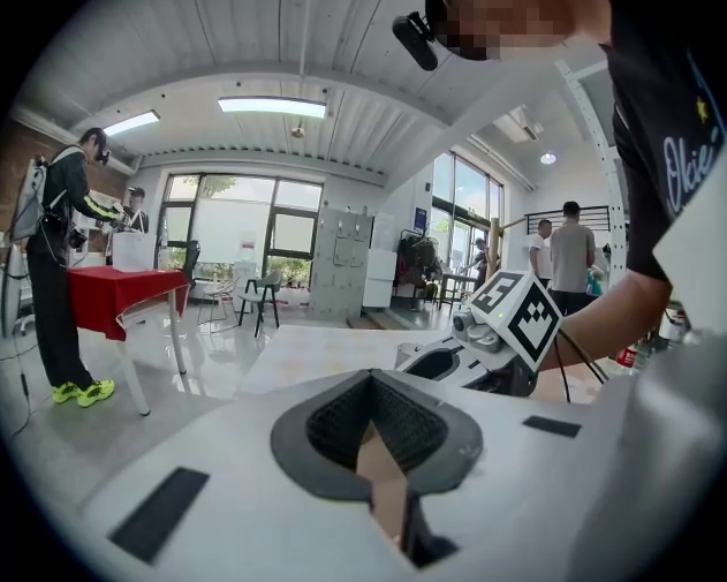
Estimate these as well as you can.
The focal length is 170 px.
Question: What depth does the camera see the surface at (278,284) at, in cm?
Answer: 211.0 cm

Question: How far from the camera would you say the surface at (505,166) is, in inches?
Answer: 154.4 in

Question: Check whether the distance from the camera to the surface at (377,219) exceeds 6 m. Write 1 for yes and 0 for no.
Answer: 0

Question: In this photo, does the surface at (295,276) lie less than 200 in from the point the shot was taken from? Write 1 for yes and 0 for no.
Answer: 1

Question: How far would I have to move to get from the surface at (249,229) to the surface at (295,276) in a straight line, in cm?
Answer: 132.6 cm

